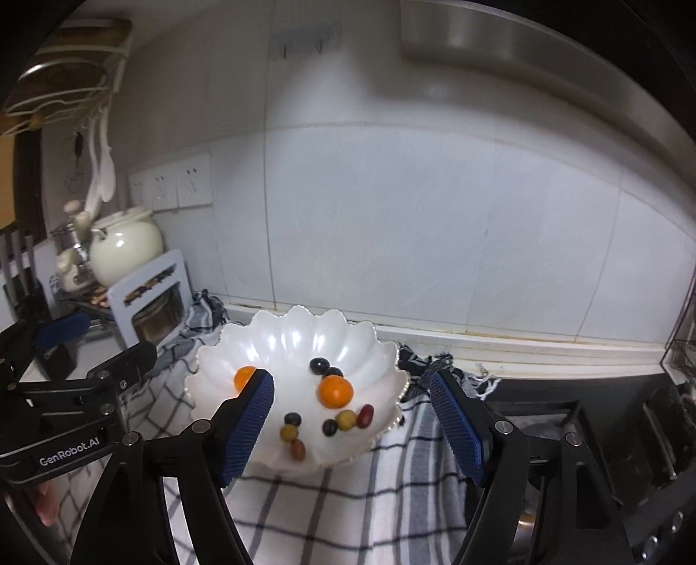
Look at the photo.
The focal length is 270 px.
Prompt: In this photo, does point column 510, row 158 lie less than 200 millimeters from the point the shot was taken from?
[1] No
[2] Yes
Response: [1]

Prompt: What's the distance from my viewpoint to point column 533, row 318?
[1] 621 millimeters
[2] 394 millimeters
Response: [2]

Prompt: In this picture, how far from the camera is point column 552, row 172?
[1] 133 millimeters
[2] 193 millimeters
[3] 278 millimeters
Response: [3]

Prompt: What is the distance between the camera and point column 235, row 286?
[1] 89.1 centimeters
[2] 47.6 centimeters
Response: [2]

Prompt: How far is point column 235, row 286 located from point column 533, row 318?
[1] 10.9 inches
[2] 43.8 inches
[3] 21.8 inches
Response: [3]

